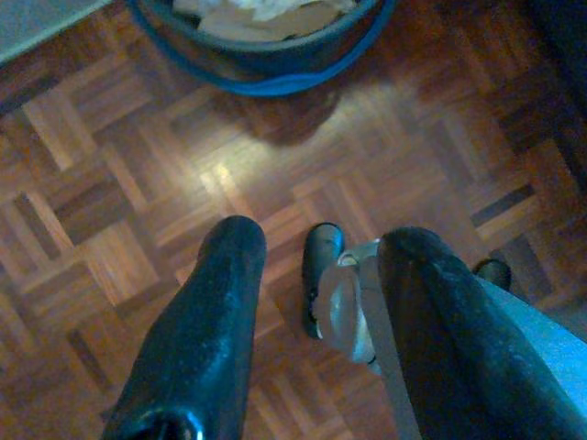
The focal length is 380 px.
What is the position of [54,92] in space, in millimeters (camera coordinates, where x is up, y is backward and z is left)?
(210, -602, 390)

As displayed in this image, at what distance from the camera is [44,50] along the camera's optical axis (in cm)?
59.6

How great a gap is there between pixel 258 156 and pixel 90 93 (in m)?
0.290

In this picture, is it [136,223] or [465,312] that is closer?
[465,312]

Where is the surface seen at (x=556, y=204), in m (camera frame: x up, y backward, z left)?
(0.027, -0.619, -0.437)

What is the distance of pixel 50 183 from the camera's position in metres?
0.615

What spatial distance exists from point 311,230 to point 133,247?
29.8cm

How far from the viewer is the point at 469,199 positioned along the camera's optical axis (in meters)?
0.617

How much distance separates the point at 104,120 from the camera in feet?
1.988

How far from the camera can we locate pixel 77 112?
60.5cm

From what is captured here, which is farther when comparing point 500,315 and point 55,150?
point 55,150

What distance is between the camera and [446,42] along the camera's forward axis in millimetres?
595

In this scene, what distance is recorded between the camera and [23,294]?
2.053 ft

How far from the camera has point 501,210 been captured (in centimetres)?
62.0

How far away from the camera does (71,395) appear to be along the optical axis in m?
0.633

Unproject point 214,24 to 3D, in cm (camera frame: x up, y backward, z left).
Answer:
(22.3, -42.1, 9.2)

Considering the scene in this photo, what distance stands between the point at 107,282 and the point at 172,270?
112 mm

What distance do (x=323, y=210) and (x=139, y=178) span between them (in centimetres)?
30.7

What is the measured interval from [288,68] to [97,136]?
37.9 centimetres

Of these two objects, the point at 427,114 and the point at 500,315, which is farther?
the point at 427,114

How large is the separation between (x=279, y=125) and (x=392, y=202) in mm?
224
